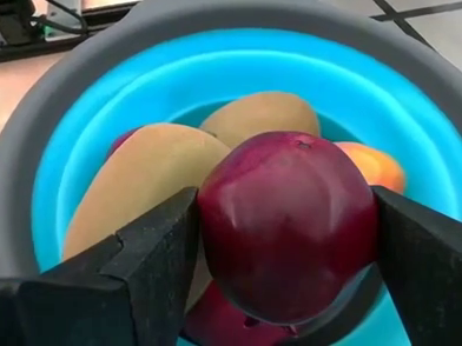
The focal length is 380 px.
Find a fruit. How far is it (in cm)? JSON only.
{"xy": [288, 208], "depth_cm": 8.5}
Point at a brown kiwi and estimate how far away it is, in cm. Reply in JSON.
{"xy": [165, 159], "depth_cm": 11.6}
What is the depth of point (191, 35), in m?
0.213
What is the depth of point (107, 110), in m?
0.190
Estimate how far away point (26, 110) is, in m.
0.155
